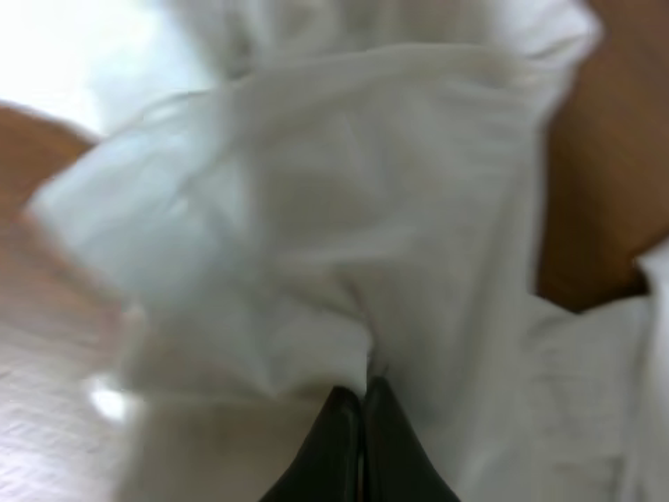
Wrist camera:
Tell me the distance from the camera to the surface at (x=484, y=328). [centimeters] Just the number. 16.7
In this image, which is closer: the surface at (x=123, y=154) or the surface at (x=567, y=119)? surface at (x=123, y=154)
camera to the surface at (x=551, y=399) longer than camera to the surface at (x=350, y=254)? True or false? True
